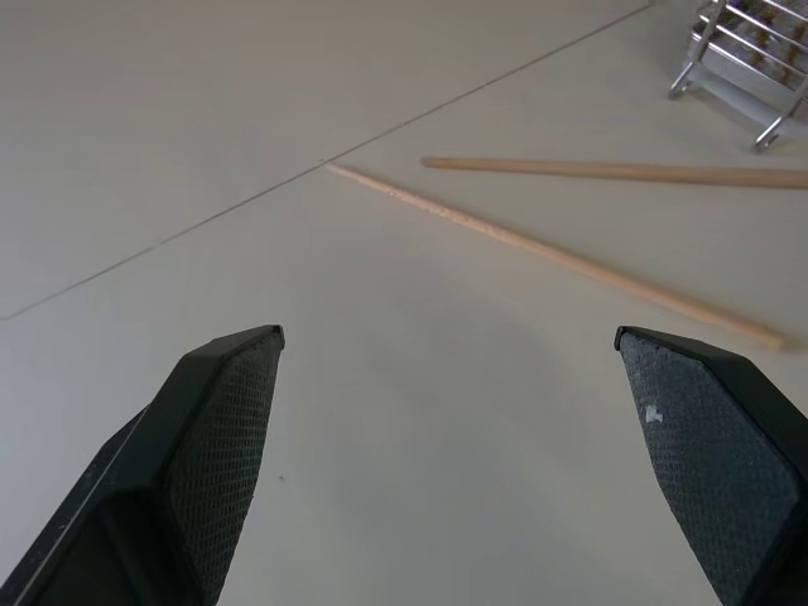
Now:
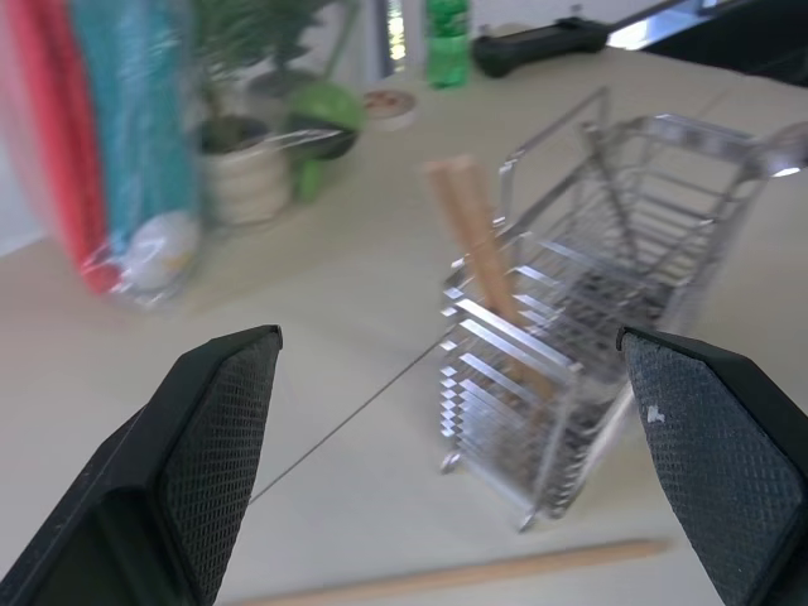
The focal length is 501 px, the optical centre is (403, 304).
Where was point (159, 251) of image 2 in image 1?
out of view
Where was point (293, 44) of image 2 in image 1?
out of view
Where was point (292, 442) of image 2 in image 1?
[505, 63]
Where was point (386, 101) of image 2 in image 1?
out of view
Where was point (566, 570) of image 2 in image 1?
[802, 186]
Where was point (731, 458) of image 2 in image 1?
on the gripper
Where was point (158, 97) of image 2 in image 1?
out of view
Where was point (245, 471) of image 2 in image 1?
on the gripper
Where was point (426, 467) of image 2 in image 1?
[649, 93]
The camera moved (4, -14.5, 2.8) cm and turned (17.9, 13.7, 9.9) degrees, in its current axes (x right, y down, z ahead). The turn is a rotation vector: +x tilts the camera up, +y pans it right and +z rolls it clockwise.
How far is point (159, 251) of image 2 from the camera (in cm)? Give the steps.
Match in image 1: out of view, so can't triangulate
Estimated depth ~ 40.2 cm
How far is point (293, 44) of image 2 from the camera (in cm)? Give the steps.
Match in image 1: out of view, so can't triangulate
Estimated depth ~ 44.9 cm
